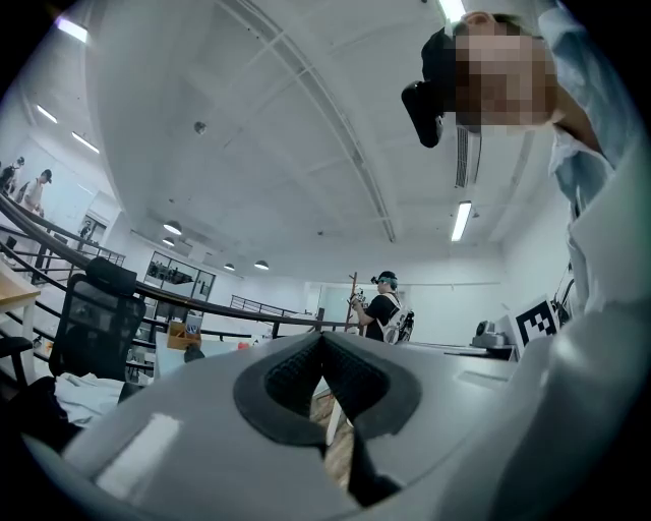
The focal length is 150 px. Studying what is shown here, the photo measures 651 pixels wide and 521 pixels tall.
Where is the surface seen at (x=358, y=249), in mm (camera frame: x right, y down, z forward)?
(1186, -218, 4701)

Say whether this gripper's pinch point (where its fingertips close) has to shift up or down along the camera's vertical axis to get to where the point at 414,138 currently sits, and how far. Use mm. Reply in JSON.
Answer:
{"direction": "up", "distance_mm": 1798}

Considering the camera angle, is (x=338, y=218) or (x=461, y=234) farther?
(x=338, y=218)

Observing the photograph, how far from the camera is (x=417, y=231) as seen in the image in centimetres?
376.0

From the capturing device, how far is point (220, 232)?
18.517ft

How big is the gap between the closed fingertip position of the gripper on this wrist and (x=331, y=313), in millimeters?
5960

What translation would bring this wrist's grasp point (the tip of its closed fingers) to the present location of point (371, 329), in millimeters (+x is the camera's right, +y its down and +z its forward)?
(506, 675, 1306)

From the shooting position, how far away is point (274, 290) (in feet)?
19.50

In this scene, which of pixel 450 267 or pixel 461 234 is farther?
pixel 450 267

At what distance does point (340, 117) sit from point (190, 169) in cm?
364.3

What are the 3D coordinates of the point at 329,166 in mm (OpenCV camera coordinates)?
(160, -1682, 2613)

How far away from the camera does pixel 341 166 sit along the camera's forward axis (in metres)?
2.57

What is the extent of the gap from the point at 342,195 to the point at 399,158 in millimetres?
1440

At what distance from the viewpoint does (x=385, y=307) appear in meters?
1.35

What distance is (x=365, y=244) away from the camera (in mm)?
4646

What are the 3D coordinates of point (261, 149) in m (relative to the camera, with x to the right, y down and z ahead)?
(-1.088, -2.008, 2.418)

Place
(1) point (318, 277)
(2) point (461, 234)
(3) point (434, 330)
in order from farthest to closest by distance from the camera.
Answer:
(1) point (318, 277), (3) point (434, 330), (2) point (461, 234)

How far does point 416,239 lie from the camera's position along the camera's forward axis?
3.94m

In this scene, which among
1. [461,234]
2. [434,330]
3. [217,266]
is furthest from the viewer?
[217,266]

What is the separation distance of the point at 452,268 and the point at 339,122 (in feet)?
13.40

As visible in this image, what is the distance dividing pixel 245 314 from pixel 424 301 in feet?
13.16

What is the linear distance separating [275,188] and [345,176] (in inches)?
66.25

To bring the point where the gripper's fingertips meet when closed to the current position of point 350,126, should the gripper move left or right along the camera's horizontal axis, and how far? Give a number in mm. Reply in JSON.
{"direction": "right", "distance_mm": 387}

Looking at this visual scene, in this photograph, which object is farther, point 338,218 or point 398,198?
point 338,218

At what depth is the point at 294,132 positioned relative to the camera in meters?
2.09

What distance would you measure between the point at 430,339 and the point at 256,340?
4065 mm

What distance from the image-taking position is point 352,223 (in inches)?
160.69
